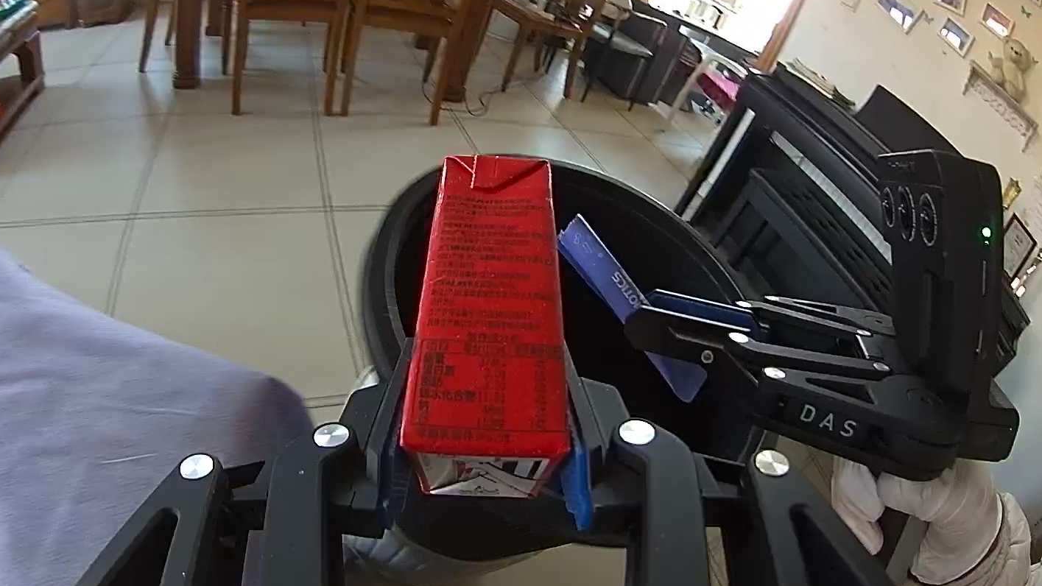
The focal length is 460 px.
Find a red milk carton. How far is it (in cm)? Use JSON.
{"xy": [484, 419], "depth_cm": 7.7}
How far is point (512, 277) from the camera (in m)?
0.10
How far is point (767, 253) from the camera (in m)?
1.43
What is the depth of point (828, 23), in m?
1.38
